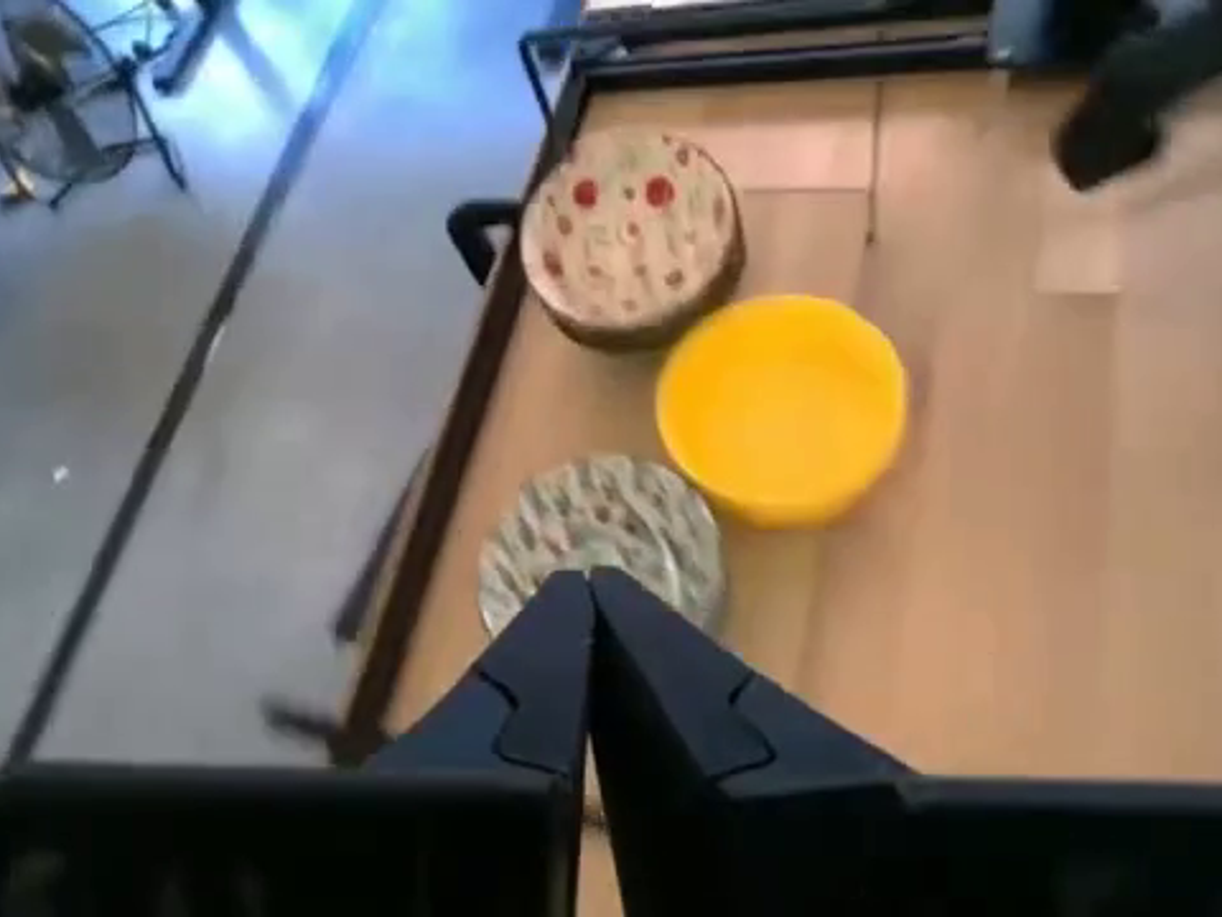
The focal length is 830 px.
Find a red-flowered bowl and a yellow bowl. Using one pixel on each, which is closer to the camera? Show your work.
Red-flowered bowl: pixel (632, 227), depth ≈ 49.0 cm
Yellow bowl: pixel (785, 373), depth ≈ 42.5 cm
Depths: 42.5 < 49.0
Closer: yellow bowl
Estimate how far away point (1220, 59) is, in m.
0.287
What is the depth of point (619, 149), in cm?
48.0
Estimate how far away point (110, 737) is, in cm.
162.1
